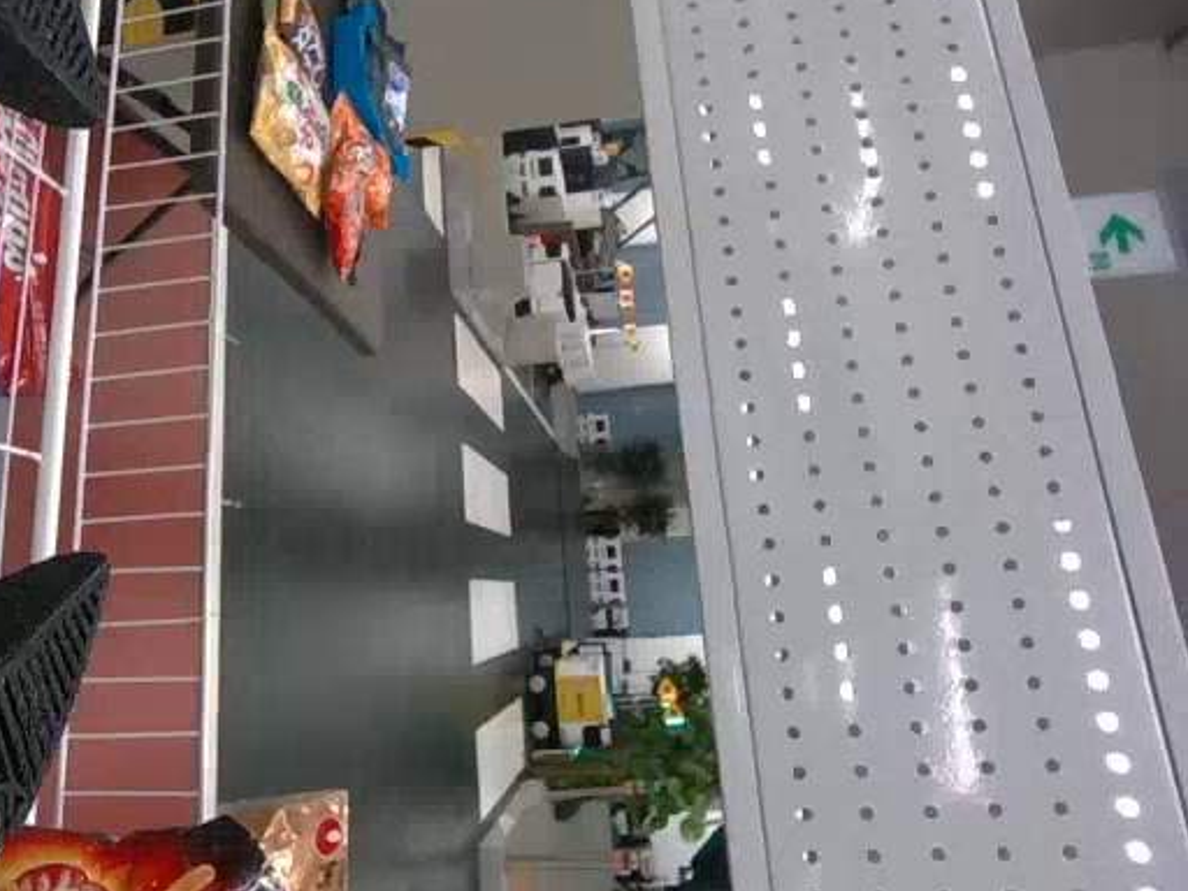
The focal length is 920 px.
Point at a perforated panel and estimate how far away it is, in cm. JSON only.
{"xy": [915, 342], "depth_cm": 42.6}
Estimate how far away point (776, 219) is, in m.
0.455
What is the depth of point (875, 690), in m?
0.388
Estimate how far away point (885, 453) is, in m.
0.415
